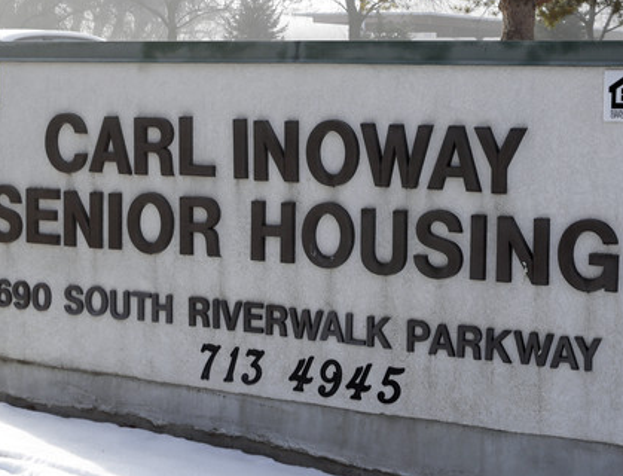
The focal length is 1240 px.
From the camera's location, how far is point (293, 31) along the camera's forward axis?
66395mm

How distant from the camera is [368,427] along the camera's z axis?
486 centimetres

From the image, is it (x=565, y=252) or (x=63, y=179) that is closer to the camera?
(x=565, y=252)

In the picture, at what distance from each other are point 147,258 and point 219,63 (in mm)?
893

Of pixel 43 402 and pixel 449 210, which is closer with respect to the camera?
pixel 449 210

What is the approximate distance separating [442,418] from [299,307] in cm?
73

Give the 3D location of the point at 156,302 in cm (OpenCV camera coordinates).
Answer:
(-66, 28, 531)

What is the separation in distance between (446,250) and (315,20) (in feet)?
166

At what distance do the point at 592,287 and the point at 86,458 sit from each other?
2085 millimetres

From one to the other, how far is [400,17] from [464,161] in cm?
4862

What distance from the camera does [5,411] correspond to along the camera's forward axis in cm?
563

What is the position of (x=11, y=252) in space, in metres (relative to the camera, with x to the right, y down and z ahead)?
(-1.37, 0.06, 5.69)

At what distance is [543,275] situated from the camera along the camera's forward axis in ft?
14.6

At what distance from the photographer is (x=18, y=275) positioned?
568 cm

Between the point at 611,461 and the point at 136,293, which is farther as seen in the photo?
the point at 136,293

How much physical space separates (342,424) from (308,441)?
0.17 meters

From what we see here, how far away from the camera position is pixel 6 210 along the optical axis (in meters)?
5.67

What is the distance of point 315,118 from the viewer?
16.0 feet

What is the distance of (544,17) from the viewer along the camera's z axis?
17320mm

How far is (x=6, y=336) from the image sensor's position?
5.74 meters

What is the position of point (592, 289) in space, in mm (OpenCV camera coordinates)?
(994, 182, 4380)
